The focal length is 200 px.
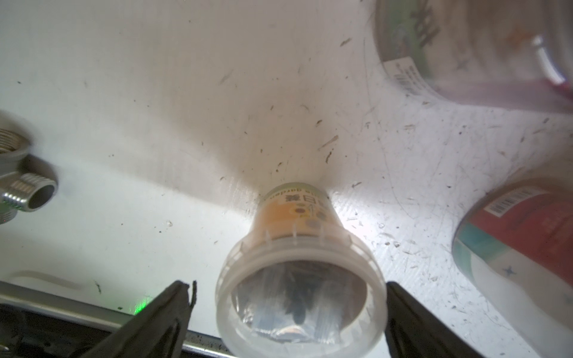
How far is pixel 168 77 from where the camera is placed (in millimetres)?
106

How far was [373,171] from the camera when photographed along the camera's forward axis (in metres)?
0.124

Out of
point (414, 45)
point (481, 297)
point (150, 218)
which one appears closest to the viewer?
point (414, 45)

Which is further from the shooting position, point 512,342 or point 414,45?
point 512,342

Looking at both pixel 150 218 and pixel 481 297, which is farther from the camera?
pixel 481 297

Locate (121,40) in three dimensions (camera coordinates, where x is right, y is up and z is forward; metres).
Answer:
(-0.082, 0.065, 0.100)

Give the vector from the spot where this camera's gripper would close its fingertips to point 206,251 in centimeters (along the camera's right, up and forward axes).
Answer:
(-5.9, 0.0, 5.2)

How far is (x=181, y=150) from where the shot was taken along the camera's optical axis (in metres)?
0.120

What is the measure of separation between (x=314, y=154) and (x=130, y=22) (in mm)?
111

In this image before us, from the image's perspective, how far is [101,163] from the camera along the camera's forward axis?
0.403ft

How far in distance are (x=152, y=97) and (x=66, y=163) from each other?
0.072 meters

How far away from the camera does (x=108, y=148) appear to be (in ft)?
0.392

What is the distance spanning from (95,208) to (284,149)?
133 mm

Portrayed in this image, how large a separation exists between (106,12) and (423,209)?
0.205 meters

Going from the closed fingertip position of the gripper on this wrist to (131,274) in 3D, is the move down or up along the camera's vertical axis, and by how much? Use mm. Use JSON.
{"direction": "down", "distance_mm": 20}

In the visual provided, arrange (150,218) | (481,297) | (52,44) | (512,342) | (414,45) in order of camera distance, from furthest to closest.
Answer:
1. (512,342)
2. (481,297)
3. (150,218)
4. (52,44)
5. (414,45)

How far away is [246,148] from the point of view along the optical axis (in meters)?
0.119

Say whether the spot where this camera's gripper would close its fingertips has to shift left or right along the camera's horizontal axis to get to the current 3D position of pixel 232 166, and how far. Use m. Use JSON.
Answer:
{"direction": "left", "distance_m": 0.033}

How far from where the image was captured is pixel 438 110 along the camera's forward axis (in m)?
0.111

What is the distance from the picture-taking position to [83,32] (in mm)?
99

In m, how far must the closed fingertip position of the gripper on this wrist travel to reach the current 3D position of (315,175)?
0.063

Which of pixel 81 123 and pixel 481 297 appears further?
pixel 481 297

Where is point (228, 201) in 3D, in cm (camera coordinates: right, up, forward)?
(-3.8, -1.4, 13.2)

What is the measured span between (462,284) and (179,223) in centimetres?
22.0

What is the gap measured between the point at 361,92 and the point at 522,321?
13.8cm

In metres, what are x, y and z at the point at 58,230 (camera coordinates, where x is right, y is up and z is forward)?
(-0.160, -0.034, 0.141)

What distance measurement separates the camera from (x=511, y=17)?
0.043 m
